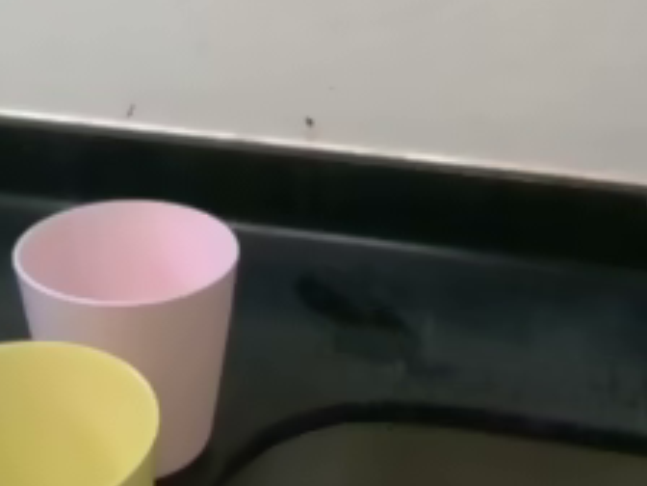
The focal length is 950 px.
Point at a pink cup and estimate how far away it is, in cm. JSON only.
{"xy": [122, 264], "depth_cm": 35.7}
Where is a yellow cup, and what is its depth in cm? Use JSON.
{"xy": [1, 444], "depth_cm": 27.5}
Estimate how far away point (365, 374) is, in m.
0.404
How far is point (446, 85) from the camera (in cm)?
48.5
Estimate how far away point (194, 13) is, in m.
0.492
